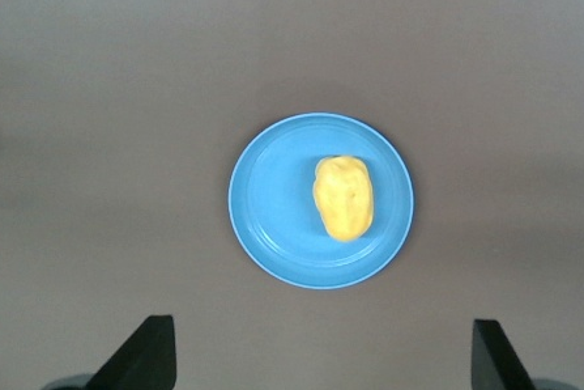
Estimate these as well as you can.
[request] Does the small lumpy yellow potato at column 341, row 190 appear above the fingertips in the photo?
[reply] Yes
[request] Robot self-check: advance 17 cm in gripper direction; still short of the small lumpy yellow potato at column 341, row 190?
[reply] Yes
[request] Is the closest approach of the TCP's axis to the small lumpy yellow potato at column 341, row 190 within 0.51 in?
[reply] No
